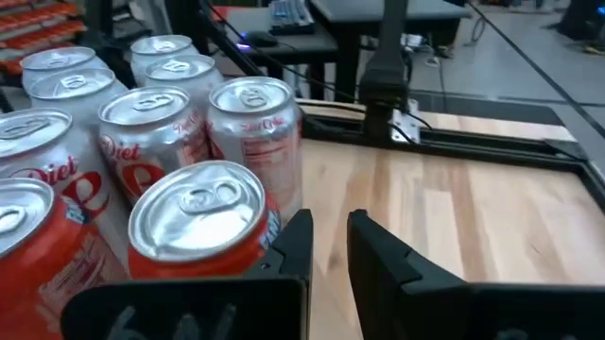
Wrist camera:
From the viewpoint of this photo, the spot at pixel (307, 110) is 72 cm away.
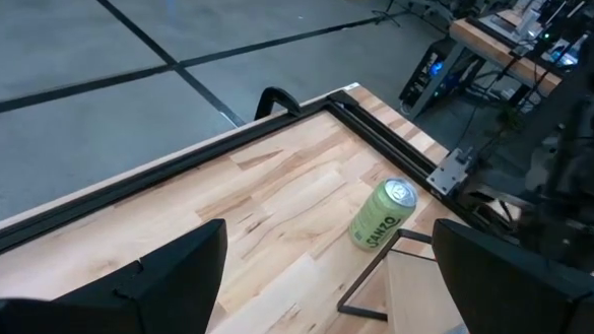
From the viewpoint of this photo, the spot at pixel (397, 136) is 79 cm away.
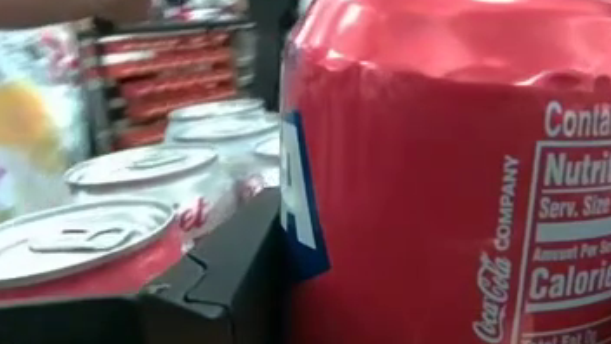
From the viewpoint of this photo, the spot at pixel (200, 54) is 357 cm away.
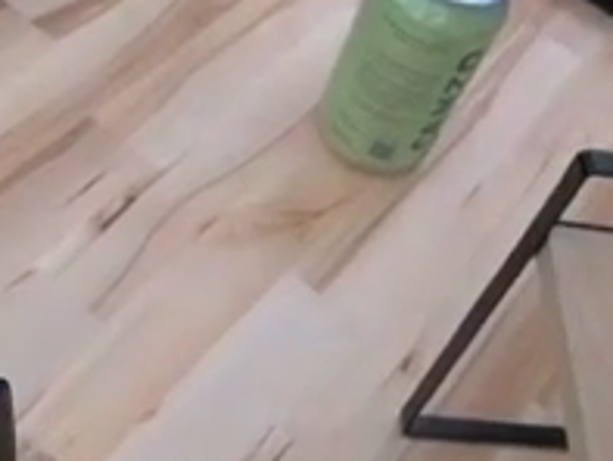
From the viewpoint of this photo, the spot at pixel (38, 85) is 52 cm away.
